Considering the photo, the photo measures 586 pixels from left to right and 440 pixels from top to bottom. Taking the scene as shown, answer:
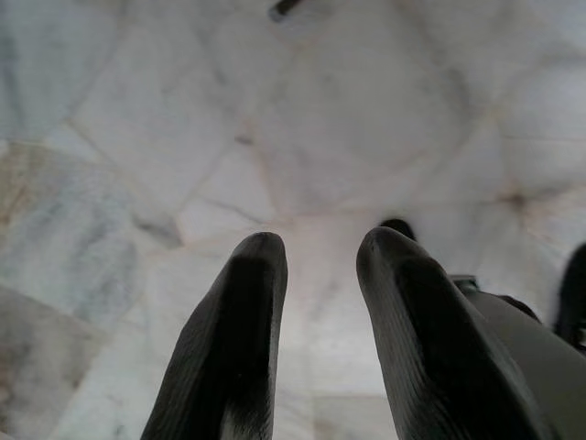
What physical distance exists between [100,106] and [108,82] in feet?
0.179

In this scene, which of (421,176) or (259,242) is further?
(421,176)

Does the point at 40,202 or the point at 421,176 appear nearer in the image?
the point at 421,176

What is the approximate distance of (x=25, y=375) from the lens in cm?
85.7

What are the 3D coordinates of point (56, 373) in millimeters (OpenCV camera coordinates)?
(-541, 351, 838)

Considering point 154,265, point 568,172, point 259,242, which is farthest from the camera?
point 154,265

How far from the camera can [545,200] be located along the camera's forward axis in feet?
1.940

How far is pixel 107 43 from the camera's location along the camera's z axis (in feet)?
2.671

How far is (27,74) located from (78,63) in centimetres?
12.9

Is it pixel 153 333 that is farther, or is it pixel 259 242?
pixel 153 333

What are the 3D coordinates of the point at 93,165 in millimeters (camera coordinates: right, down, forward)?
(-438, -113, 807)

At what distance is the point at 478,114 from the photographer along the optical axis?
1.985 ft

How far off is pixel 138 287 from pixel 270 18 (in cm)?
59.0

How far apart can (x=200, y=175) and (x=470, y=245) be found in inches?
19.71

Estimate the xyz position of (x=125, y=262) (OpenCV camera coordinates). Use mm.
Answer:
(-352, 93, 772)

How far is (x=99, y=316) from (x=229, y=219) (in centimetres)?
37.1

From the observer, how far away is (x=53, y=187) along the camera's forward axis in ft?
2.715

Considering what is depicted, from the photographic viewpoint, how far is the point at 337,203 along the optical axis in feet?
2.174

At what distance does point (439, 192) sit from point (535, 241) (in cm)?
16.6

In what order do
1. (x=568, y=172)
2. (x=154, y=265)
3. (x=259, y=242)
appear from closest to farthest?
(x=259, y=242) < (x=568, y=172) < (x=154, y=265)

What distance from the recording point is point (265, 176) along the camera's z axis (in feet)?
2.274

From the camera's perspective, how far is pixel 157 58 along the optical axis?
78.7 cm

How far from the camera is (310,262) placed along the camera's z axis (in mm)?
677
